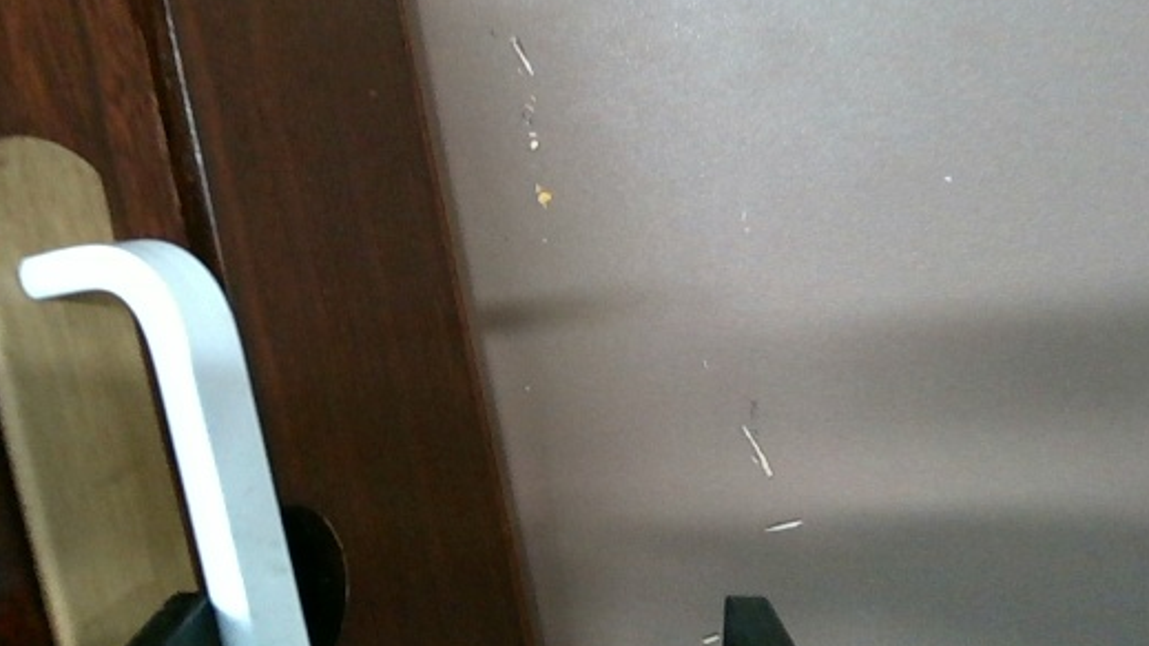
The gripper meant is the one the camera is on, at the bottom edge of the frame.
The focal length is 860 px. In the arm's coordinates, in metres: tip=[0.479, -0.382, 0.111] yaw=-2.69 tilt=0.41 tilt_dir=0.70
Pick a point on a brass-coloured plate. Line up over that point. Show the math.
Brass-coloured plate: pixel (32, 397)
Going straight down, the gripper lands at: (642, 419)
Offset right in the picture ≈ -0.058 m
Offset up in the picture ≈ 0.050 m
Picture right, in the arm's axes = (cos(yaw), sin(yaw)) = (cos(-2.69), sin(-2.69)) = (-0.900, -0.436)
Picture up, in the arm's axes = (-sin(yaw), cos(yaw)) = (0.436, -0.900)
Move = offset right · picture right + offset up · picture up = -0.058 · (-0.900, -0.436) + 0.050 · (0.436, -0.900) = (0.074, -0.020) m
New position = tip + move = (0.479, -0.382) + (0.074, -0.020) = (0.553, -0.402) m
Distance to move = √(0.074² + (-0.020)²) = 0.077 m
Lined up to begin with (within 0.02 m)? 0.077 ≥ 0.02, so no
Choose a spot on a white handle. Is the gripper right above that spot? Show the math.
White handle: pixel (202, 481)
Going straight down, the gripper lands at: (642, 419)
Offset right in the picture ≈ -0.028 m
Offset up in the picture ≈ 0.038 m (measured in the arm's xy plane; from this camera angle, the point appears below the landing spot)
Picture right, in the arm's axes = (cos(yaw), sin(yaw)) = (cos(-2.69), sin(-2.69)) = (-0.900, -0.436)
Picture up, in the arm's axes = (-sin(yaw), cos(yaw)) = (0.436, -0.900)
Move = offset right · picture right + offset up · picture up = -0.028 · (-0.900, -0.436) + 0.038 · (0.436, -0.900) = (0.042, -0.022) m
New position = tip + move = (0.479, -0.382) + (0.042, -0.022) = (0.521, -0.404) m
Distance to move = √(0.042² + (-0.022)²) = 0.047 m
Lined up (within 0.02 m)? 0.047 ≥ 0.02, so no
